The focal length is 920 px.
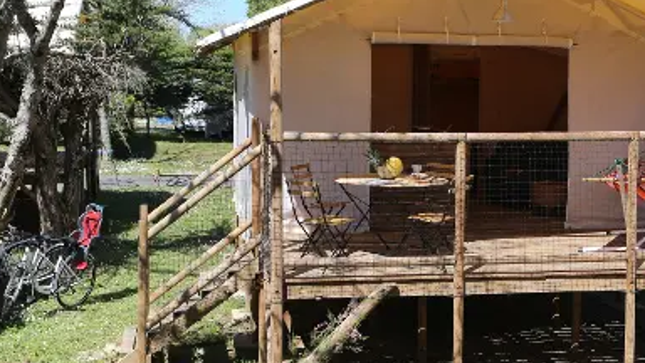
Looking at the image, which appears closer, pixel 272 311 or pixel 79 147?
pixel 272 311

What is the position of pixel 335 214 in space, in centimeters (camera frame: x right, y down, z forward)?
(13, 34, 955)

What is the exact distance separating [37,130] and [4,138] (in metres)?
5.37

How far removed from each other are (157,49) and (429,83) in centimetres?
984

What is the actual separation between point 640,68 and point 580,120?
0.91 metres

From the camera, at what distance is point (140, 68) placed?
60.5 feet

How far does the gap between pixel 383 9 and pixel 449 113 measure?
520 centimetres

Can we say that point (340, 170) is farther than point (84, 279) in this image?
No

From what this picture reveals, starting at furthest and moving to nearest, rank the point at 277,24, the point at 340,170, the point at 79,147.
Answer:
1. the point at 79,147
2. the point at 340,170
3. the point at 277,24

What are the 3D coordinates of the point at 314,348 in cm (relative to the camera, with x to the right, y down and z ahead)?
(-7, 149, 828)

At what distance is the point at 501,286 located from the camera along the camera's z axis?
26.6ft

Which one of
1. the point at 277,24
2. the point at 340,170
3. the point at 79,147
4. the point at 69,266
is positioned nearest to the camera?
the point at 277,24

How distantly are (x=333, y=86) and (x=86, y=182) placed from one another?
10.5 m

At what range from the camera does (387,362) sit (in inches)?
365

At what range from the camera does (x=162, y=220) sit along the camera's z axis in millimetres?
8514

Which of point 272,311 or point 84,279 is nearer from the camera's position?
point 272,311

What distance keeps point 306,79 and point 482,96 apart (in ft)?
14.6

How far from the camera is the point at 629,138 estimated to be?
7.86 meters

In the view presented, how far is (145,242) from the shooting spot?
8330mm

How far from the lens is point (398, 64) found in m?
12.9

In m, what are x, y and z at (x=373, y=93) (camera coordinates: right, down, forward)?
(0.72, -1.24, 12.95)

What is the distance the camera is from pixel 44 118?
14.1 m

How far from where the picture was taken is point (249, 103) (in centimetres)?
1053
